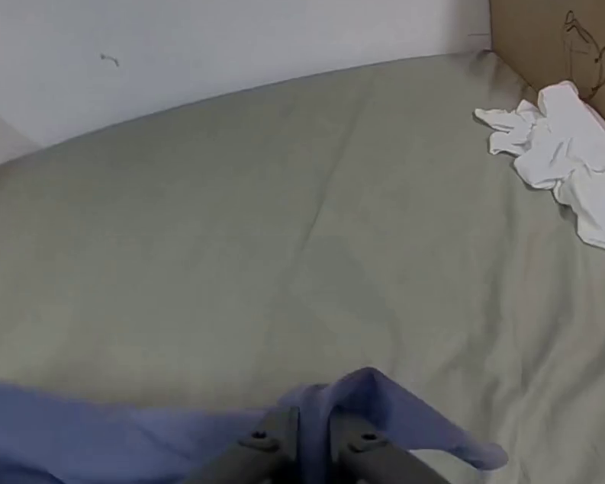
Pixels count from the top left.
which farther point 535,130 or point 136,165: point 136,165
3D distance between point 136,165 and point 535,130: 68.5 centimetres
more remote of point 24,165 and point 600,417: point 24,165
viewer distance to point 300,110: 79.6 centimetres
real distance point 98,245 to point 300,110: 44.0 centimetres
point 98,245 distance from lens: 59.3 centimetres
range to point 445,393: 30.8 centimetres
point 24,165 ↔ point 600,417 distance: 131.7 centimetres
